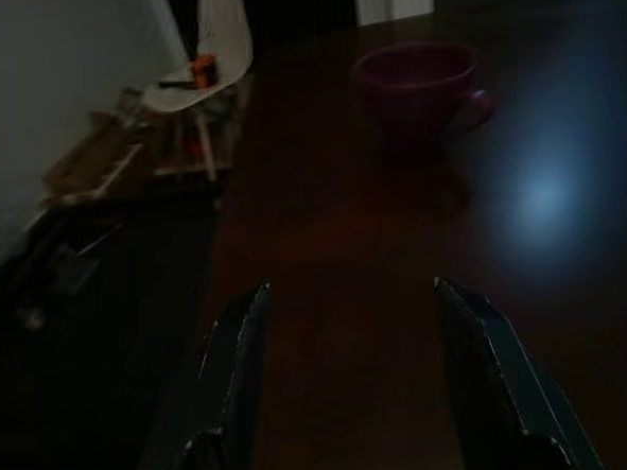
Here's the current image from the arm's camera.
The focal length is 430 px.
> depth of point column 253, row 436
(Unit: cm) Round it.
Roughly 8 cm.
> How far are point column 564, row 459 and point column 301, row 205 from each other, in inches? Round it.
Roughly 10 in.
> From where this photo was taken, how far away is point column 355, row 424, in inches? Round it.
Roughly 7 in.
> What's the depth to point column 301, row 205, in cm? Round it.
Roughly 30 cm.
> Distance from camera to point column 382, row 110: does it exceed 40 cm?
No.
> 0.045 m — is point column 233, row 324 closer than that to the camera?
No.
